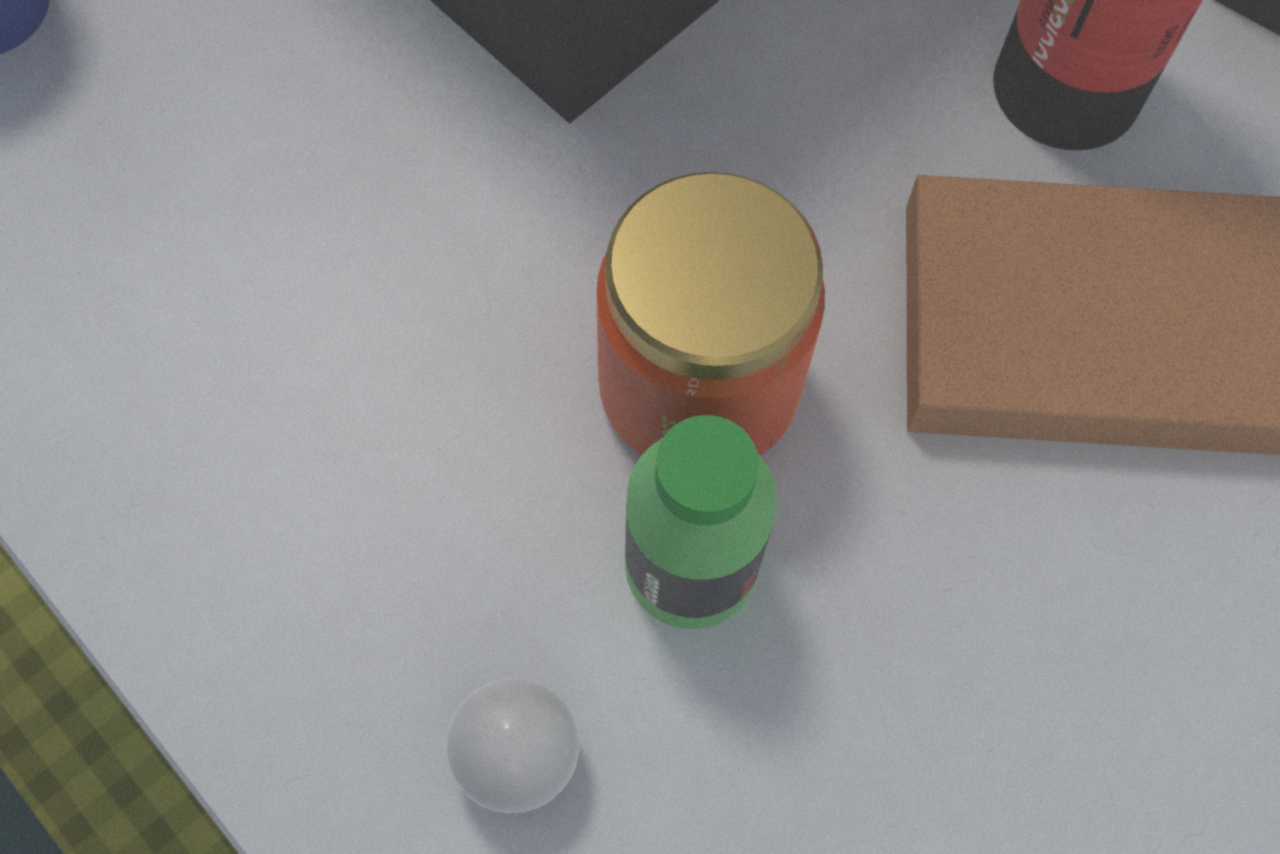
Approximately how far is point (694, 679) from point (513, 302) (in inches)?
6.21

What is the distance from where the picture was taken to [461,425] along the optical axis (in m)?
0.565

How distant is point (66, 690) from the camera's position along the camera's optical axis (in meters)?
1.419

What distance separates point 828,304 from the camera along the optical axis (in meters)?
0.586

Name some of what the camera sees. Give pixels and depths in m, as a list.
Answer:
- bottle [698,523]: 0.459 m

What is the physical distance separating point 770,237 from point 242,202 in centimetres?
22.4

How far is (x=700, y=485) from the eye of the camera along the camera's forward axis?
0.451 meters

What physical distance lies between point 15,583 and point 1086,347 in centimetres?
118.2

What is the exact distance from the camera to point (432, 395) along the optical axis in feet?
1.869

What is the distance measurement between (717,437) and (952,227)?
0.165m

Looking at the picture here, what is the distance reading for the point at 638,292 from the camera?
1.579 ft

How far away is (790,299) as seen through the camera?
0.481m

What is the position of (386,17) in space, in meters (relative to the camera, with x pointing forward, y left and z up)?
(0.632, 0.103, 0.166)

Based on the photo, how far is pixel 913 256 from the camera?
22.69 inches

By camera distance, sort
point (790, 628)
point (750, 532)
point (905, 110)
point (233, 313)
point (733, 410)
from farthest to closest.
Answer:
1. point (905, 110)
2. point (233, 313)
3. point (790, 628)
4. point (733, 410)
5. point (750, 532)

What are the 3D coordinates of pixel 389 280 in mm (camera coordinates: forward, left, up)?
(587, 95, 55)

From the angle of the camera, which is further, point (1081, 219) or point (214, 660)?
point (1081, 219)

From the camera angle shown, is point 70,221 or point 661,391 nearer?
point 661,391
